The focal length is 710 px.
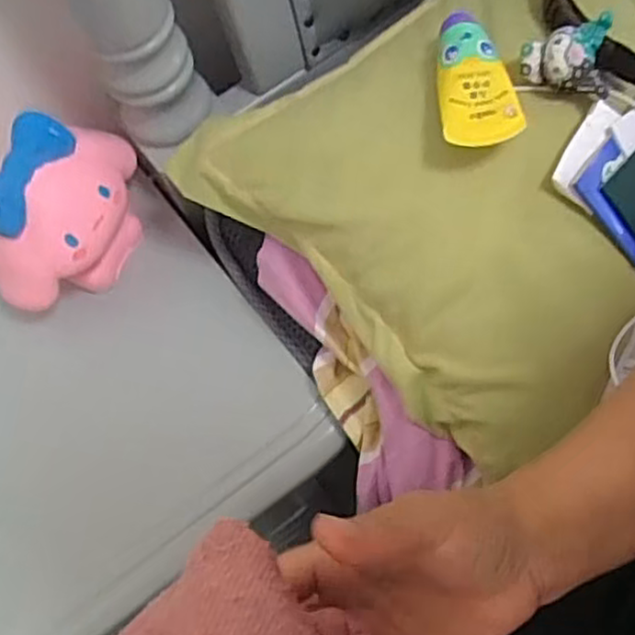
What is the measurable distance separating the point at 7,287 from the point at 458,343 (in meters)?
0.398

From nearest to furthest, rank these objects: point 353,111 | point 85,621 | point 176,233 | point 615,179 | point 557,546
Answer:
point 557,546
point 615,179
point 353,111
point 85,621
point 176,233

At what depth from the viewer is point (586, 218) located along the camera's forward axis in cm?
49.4

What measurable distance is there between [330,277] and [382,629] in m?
0.324

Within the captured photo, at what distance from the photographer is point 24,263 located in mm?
646

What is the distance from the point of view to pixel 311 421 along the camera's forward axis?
25.12 inches

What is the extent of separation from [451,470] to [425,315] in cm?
14.2

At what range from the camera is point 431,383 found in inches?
21.26

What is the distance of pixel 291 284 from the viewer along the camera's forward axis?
1.995ft

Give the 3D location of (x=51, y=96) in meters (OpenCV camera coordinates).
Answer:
(-0.235, -0.192, 0.726)

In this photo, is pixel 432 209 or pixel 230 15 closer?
pixel 432 209

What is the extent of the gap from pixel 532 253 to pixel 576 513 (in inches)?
9.67

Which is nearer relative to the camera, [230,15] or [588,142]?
[588,142]

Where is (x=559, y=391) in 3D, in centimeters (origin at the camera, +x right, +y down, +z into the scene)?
(17.8, 5.4, 49.7)

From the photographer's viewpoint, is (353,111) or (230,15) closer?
(353,111)

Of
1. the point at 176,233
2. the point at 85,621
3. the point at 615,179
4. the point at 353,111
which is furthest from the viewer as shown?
the point at 176,233

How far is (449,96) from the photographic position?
495 mm

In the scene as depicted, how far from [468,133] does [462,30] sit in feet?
0.269

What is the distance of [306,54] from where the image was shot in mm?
715

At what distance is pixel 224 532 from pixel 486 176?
35.3 cm

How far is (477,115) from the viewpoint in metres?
0.485

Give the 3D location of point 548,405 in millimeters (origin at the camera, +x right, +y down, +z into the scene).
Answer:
(170, 65, 498)

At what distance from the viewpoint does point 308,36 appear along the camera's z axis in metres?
0.704
